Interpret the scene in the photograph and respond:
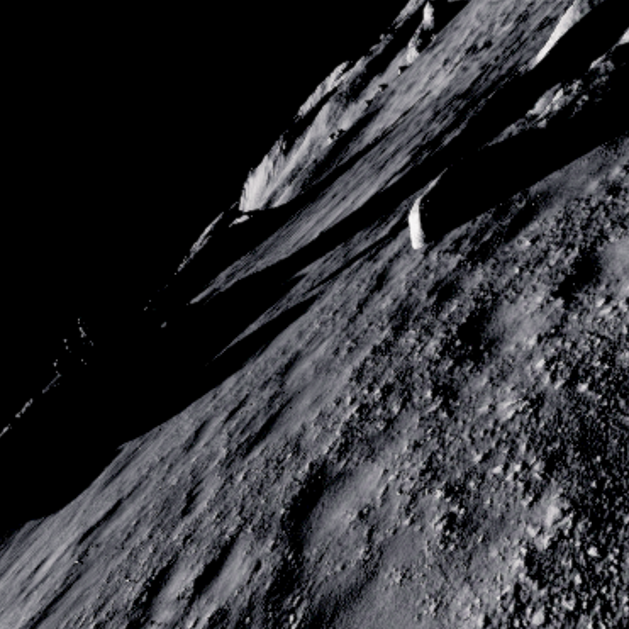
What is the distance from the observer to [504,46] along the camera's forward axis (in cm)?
3228

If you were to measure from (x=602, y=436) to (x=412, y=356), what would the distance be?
8.93 feet

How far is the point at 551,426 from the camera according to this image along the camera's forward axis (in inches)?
130

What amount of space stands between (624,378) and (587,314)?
935mm

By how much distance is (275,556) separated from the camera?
167 inches

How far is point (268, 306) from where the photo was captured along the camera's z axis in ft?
50.0

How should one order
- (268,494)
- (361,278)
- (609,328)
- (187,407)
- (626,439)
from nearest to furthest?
(626,439) → (609,328) → (268,494) → (361,278) → (187,407)

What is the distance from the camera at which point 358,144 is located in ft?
230

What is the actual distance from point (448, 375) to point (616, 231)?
6.26ft

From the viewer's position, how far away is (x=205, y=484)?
6.92m

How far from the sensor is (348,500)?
4180mm

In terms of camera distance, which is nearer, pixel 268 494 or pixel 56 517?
pixel 268 494

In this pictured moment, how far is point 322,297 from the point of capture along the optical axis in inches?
438

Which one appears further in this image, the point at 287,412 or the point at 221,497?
the point at 287,412

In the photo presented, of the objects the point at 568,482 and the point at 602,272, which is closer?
the point at 568,482

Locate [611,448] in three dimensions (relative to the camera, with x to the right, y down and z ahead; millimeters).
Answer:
(1581, 729, 2853)

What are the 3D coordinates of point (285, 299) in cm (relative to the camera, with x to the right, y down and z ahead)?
(-76, -31, 1415)

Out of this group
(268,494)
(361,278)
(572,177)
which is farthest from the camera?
(361,278)

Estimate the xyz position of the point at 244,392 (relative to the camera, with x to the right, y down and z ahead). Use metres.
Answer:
(-1.22, 1.41, 9.34)

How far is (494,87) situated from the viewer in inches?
814

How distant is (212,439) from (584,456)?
21.0ft

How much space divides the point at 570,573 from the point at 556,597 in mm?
131

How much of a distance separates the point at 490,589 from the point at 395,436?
1928 millimetres
